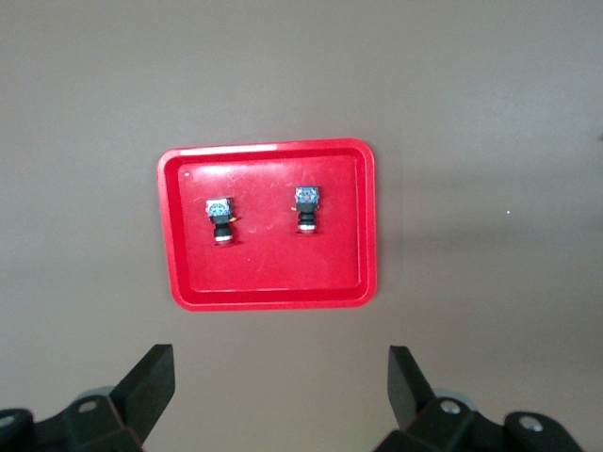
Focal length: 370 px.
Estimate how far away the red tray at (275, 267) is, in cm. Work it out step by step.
Real size ≈ 33.4 cm
Edges: (164, 233), (374, 221)
Size in pixels = sqrt((374 - 164)^2 + (233 - 221)^2) = 210 px
Distance from the camera = focal length * real size / size in pixels = 370 * 33.4 / 210 = 58.8 cm
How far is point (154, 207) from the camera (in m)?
0.605
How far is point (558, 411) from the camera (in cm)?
63.6
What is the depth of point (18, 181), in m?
0.607
